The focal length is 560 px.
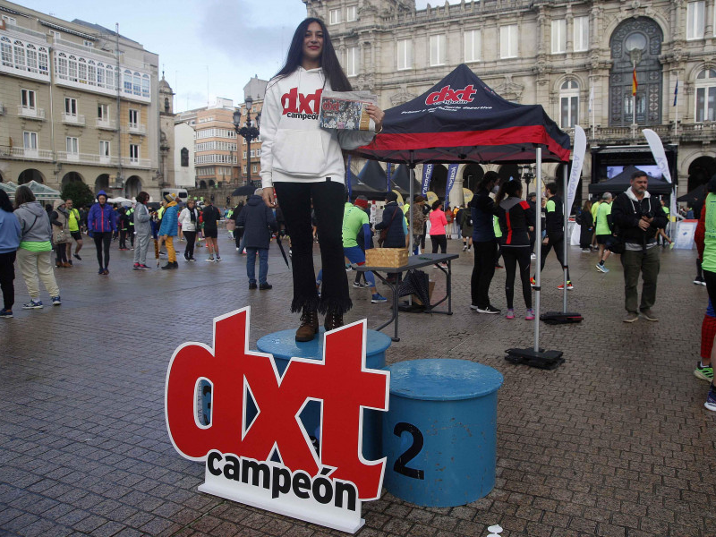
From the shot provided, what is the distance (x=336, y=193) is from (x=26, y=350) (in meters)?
4.40

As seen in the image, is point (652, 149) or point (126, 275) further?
point (126, 275)

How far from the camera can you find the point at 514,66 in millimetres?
42819

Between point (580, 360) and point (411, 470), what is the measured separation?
345 centimetres

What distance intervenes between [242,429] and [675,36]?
45.0 meters

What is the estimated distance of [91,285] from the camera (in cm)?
1184

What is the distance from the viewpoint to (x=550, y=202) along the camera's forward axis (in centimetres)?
1086

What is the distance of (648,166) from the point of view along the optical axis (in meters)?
34.3

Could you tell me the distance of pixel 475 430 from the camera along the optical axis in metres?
2.81

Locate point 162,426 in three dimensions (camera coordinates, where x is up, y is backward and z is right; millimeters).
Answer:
(-1098, -3934, -1359)

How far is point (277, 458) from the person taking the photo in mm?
3117

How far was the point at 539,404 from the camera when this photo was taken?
14.2 ft

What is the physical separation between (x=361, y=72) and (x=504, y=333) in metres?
44.6

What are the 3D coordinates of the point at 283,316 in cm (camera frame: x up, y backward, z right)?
(-69, -815, -108)

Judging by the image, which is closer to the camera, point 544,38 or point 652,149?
point 652,149

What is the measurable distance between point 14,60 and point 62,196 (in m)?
11.8

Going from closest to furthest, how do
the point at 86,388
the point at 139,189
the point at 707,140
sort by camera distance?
1. the point at 86,388
2. the point at 707,140
3. the point at 139,189

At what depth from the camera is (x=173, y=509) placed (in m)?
2.82

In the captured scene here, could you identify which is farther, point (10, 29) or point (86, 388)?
point (10, 29)

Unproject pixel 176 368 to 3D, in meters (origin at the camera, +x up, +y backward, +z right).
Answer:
(-0.52, -2.97, -0.95)

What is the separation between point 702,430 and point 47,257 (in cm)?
909

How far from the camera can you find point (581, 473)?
3172mm

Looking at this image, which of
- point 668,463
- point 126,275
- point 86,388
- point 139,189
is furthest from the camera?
point 139,189
